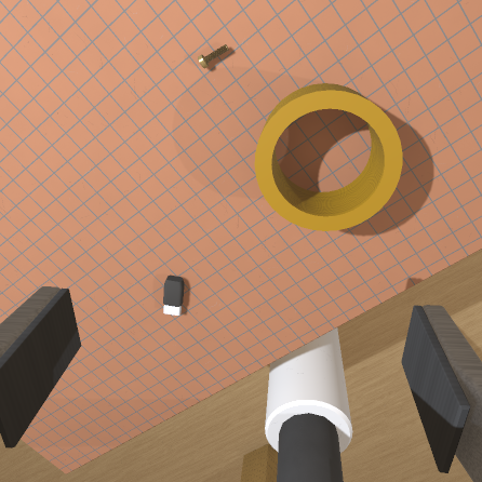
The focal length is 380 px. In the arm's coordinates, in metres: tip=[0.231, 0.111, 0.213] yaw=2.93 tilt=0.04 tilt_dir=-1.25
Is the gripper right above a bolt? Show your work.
Bolt: pixel (212, 55)
Going straight down, the gripper lands at: (276, 145)
Error right in the picture ≈ -0.048 m
Error up in the picture ≈ 0.066 m
Picture right, in the arm's axes = (cos(yaw), sin(yaw)) = (cos(2.93), sin(2.93)) = (-0.978, 0.210)
Picture up, in the arm's axes = (-sin(yaw), cos(yaw)) = (-0.210, -0.978)
Move = error right * picture right + error up * picture up = -0.048 * (-0.978, 0.210) + 0.066 * (-0.210, -0.978) = (0.033, -0.075) m
Goal = tip + move = (0.231, 0.111) + (0.033, -0.075) = (0.264, 0.036) m
Distance to move = sqrt(0.033^2 + (-0.075)^2) = 0.082 m
Lined up (within 0.02 m)? 0.082 >= 0.02, so no
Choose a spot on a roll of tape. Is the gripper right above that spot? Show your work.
Roll of tape: pixel (346, 198)
Going straight down, the gripper lands at: (276, 145)
Error right in the picture ≈ 0.056 m
Error up in the picture ≈ -0.033 m
Picture right, in the arm's axes = (cos(yaw), sin(yaw)) = (cos(2.93), sin(2.93)) = (-0.978, 0.210)
Picture up, in the arm's axes = (-sin(yaw), cos(yaw)) = (-0.210, -0.978)
Move = error right * picture right + error up * picture up = 0.056 * (-0.978, 0.210) + (-0.033) * (-0.210, -0.978) = (-0.048, 0.044) m
Goal = tip + move = (0.231, 0.111) + (-0.048, 0.044) = (0.183, 0.155) m
Distance to move = sqrt((-0.048)^2 + 0.044^2) = 0.065 m
Lined up (within 0.02 m)? 0.065 >= 0.02, so no
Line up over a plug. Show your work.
Plug: pixel (173, 295)
Going straight down, the gripper lands at: (276, 145)
Error right in the picture ≈ -0.089 m
Error up in the picture ≈ -0.143 m
Picture right, in the arm's axes = (cos(yaw), sin(yaw)) = (cos(2.93), sin(2.93)) = (-0.978, 0.210)
Picture up, in the arm's axes = (-sin(yaw), cos(yaw)) = (-0.210, -0.978)
Move = error right * picture right + error up * picture up = -0.089 * (-0.978, 0.210) + (-0.143) * (-0.210, -0.978) = (0.117, 0.121) m
Goal = tip + move = (0.231, 0.111) + (0.117, 0.121) = (0.348, 0.232) m
Distance to move = sqrt(0.117^2 + 0.121^2) = 0.168 m
Lined up before moving (within 0.02 m)? 0.168 >= 0.02, so no
